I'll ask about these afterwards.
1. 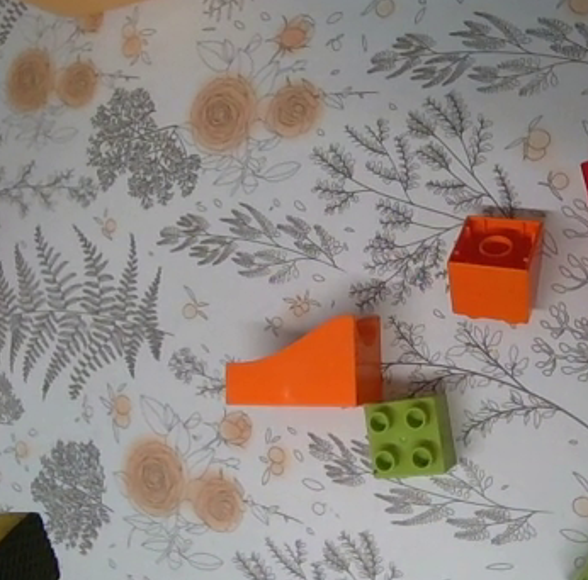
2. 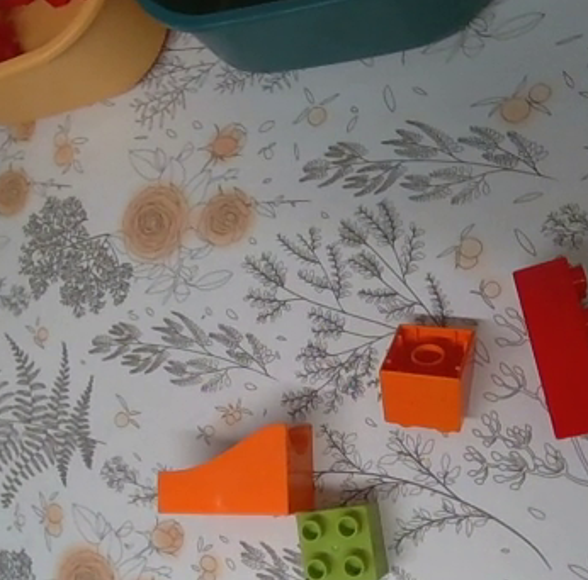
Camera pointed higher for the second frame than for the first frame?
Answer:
yes
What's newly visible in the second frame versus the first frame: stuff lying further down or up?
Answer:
up
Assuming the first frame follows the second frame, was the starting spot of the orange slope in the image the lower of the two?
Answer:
yes
